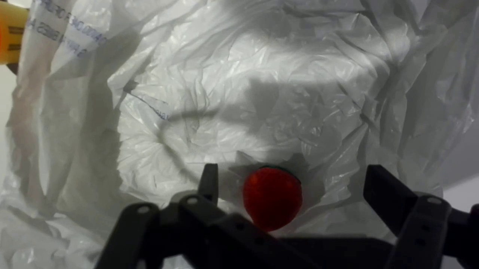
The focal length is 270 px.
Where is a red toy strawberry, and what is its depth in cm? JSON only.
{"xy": [272, 199], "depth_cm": 19.9}
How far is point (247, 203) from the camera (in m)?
0.209
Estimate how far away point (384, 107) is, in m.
0.207
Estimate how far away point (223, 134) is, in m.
0.218
